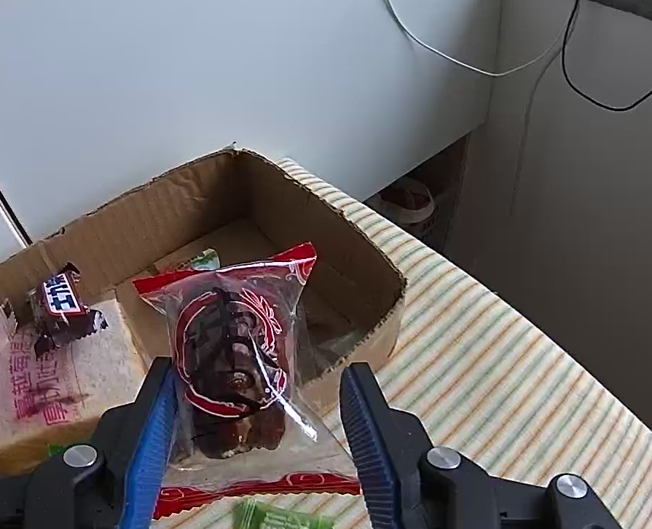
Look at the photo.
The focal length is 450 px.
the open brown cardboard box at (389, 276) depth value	221 millimetres
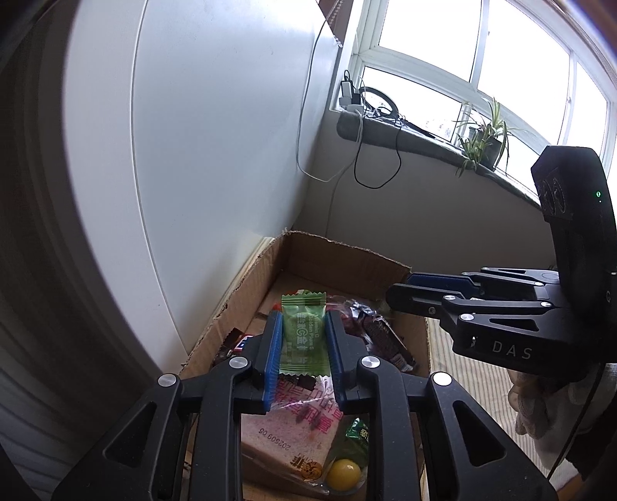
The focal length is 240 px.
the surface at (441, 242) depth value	696 millimetres
